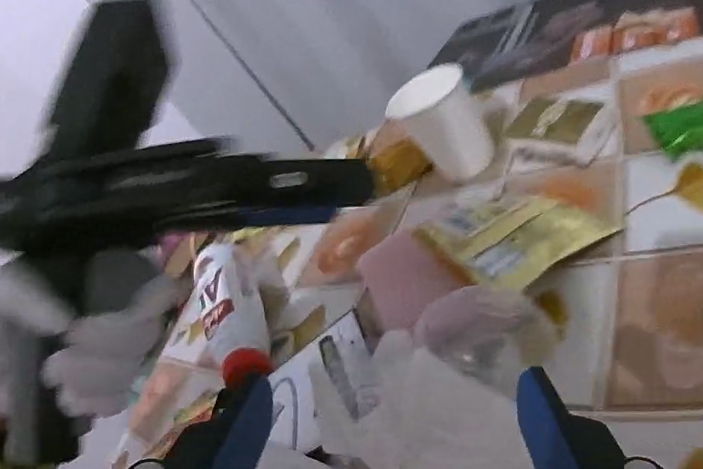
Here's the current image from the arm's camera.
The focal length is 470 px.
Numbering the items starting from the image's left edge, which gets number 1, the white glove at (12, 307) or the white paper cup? The white glove.
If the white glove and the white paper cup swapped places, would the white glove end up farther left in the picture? No.
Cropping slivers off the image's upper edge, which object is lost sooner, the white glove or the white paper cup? The white paper cup.
